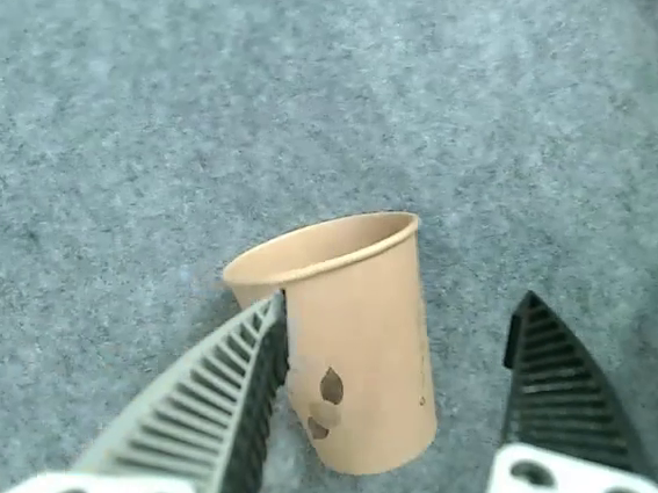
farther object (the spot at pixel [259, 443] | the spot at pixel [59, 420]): spot at pixel [59, 420]
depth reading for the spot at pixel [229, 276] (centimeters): 21.6
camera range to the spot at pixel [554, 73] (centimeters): 20.9
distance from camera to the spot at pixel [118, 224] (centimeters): 22.1
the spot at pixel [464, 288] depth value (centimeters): 22.4
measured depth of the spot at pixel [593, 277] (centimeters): 22.4
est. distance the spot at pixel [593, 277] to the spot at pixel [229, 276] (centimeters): 15.5
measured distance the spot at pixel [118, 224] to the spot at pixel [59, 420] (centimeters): 9.3
